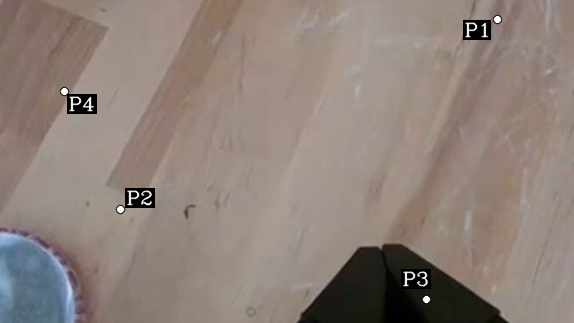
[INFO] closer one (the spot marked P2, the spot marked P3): the spot marked P3
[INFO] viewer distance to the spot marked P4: 0.22 m
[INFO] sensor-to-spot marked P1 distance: 0.22 m
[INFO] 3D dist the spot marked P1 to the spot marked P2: 0.17 m
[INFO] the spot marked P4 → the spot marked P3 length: 0.18 m
